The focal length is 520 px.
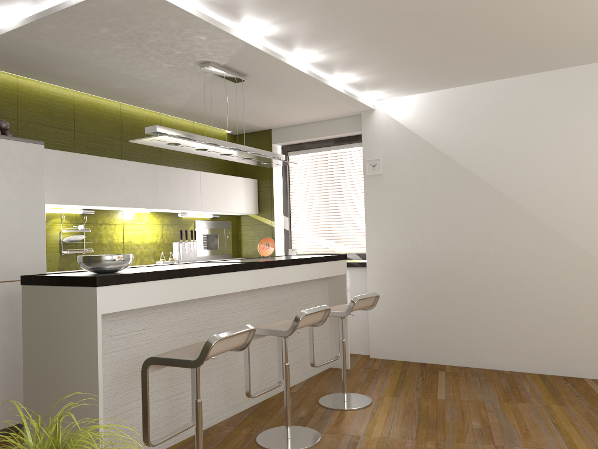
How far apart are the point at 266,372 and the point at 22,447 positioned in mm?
3029

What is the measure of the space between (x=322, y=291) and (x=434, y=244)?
1.24 metres

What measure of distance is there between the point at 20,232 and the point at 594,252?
4640 millimetres

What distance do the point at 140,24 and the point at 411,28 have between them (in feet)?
6.04

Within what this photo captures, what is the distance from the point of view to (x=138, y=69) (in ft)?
13.4

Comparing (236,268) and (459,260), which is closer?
(236,268)

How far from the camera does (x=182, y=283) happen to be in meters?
3.17

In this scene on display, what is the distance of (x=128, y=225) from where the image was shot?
16.8ft

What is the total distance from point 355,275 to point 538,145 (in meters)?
2.27

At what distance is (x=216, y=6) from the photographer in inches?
127

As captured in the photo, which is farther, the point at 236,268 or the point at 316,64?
the point at 316,64

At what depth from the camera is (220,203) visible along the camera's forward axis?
5830mm

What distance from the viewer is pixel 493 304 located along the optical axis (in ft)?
16.2

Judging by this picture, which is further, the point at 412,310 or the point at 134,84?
the point at 412,310

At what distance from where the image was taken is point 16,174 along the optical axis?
3.69m

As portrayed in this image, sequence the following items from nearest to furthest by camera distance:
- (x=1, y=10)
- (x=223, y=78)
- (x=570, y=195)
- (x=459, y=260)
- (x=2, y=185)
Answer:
(x=1, y=10) < (x=2, y=185) < (x=223, y=78) < (x=570, y=195) < (x=459, y=260)

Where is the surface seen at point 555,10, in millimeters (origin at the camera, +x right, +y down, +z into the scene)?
(1701, -1417, 3439)

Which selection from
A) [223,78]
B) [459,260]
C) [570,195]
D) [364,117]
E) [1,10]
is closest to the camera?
[1,10]

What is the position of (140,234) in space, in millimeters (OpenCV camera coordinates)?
(-1605, 98, 5243)

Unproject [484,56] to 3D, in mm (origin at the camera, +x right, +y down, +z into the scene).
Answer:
(1530, -1385, 4274)

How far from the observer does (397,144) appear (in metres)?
5.44

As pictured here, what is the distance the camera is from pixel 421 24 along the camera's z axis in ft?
11.8

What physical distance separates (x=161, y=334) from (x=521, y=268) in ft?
10.9
